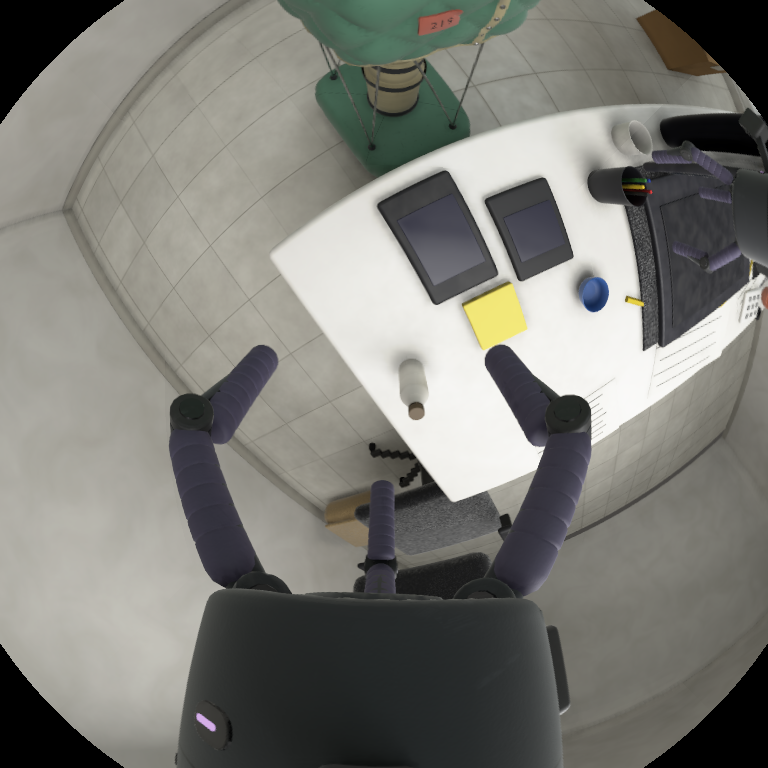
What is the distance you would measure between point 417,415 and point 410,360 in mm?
132

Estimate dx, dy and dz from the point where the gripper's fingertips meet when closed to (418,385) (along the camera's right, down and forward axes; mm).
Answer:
(58, -10, 326)

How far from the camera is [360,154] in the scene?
0.742 meters

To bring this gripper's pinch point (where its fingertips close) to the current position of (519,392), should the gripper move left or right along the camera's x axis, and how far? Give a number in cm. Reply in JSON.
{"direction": "right", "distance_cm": 4.5}

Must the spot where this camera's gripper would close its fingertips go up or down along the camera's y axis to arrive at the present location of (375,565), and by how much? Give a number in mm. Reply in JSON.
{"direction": "down", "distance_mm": 76}

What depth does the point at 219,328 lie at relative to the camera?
1.285m

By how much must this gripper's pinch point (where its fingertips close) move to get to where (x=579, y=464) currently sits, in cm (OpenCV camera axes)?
(4.9, 0.7, -7.4)

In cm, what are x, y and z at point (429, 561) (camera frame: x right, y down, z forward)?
(54.1, 210.9, 282.9)

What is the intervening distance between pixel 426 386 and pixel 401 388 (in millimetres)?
42

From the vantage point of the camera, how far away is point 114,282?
1.078 metres

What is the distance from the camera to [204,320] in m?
1.256

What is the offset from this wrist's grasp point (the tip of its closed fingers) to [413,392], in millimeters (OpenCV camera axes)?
(49, 1, 319)

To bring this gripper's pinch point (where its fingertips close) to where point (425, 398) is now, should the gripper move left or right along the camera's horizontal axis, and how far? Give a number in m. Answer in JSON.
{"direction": "right", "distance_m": 0.069}

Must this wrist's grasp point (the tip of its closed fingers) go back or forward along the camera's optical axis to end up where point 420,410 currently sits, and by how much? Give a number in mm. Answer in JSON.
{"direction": "forward", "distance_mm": 295}

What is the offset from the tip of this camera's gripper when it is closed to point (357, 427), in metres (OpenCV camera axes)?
(-0.155, 0.245, 1.502)

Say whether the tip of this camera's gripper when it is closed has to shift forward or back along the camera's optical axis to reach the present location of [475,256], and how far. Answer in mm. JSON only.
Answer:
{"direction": "forward", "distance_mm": 275}

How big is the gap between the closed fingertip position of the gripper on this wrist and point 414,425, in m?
0.507

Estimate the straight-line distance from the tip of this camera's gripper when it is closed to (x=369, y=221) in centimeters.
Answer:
38.2

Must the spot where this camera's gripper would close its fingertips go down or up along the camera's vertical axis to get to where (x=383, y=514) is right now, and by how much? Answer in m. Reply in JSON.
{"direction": "down", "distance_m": 0.057}

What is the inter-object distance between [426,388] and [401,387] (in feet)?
0.139
